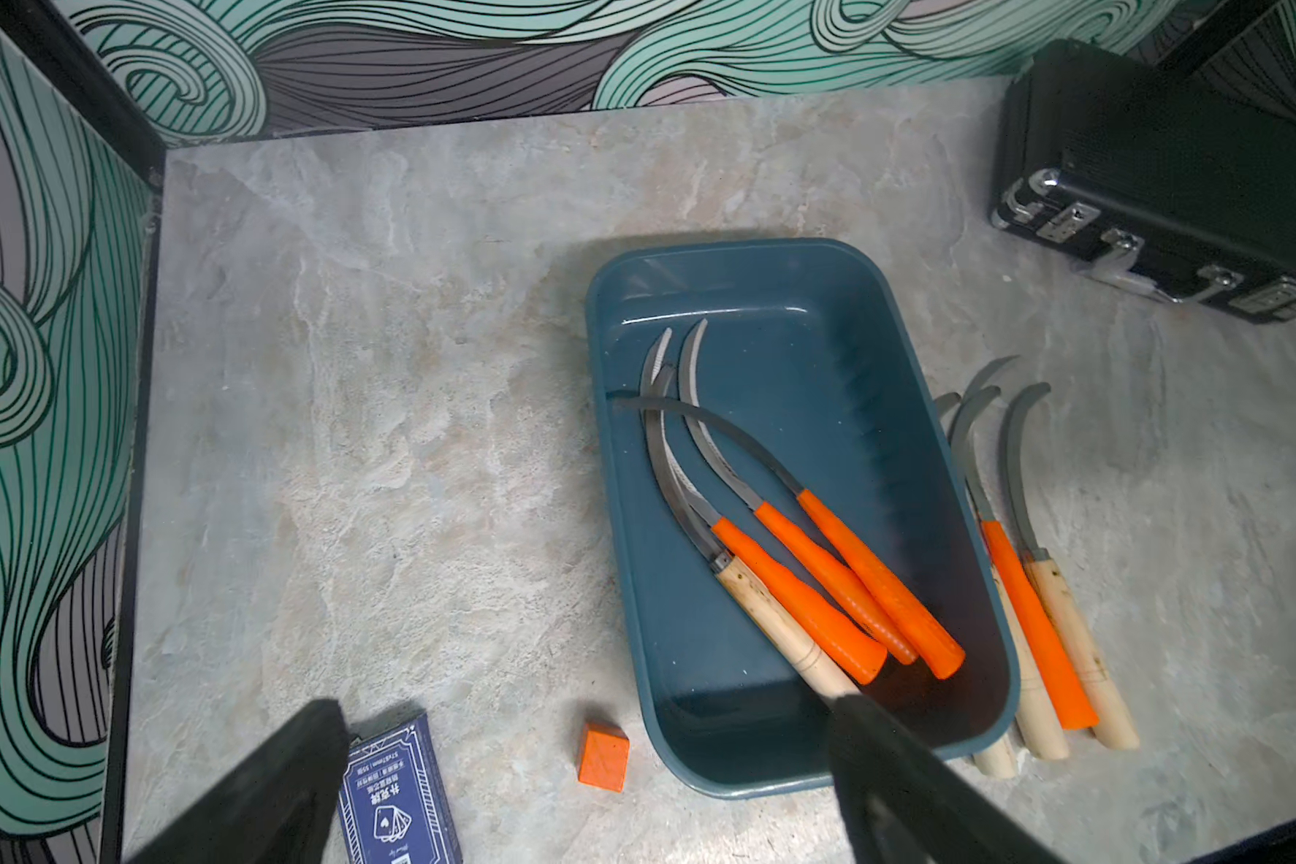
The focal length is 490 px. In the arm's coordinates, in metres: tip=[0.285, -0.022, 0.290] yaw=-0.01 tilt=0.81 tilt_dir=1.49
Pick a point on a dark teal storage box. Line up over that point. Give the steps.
Dark teal storage box: pixel (790, 292)
Going straight down, the gripper lands at: (560, 639)
Error right in the image ≈ 0.200 m
Error up in the image ≈ 0.270 m
Image right, in the arm's axes = (cos(yaw), sin(yaw)) = (cos(-0.01), sin(-0.01)) = (1.000, -0.010)
Image up, in the arm's axes = (-sin(yaw), cos(yaw)) = (0.010, 1.000)
Move = error right * image right + error up * image up = 0.200 * (1.000, -0.010) + 0.270 * (0.010, 1.000) = (0.203, 0.268) m
New position = tip + move = (0.285, -0.022) + (0.203, 0.268) = (0.488, 0.246) m
Distance to move = sqrt(0.203^2 + 0.268^2) = 0.336 m
Lined up before moving (within 0.02 m)? 0.336 >= 0.02, so no
